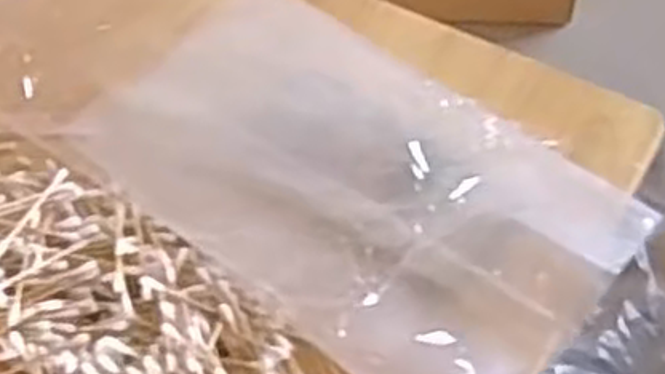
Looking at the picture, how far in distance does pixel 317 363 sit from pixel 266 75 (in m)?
0.184

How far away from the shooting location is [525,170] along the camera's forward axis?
1.986ft

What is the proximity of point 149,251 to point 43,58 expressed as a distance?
16.7 cm

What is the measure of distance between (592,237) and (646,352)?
0.468 meters

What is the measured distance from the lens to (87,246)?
59.7cm

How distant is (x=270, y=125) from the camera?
645 mm

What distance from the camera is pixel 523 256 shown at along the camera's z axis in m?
0.576

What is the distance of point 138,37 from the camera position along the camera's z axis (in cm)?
70.3

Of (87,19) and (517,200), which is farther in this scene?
(87,19)

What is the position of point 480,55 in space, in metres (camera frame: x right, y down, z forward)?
(0.090, -0.080, 0.689)

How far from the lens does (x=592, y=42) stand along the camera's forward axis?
144.1 centimetres

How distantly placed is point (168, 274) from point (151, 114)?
0.365 ft

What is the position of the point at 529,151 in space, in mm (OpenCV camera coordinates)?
(107, -19, 609)

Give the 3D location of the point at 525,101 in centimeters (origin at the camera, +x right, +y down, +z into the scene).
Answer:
(11.3, -5.0, 66.4)

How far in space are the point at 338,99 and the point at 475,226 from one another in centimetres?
11.7

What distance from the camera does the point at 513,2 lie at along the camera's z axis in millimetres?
1384

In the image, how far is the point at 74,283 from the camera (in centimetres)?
58.6

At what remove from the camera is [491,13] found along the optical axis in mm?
1394

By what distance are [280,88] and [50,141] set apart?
0.135 meters

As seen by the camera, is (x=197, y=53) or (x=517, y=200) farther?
(x=197, y=53)
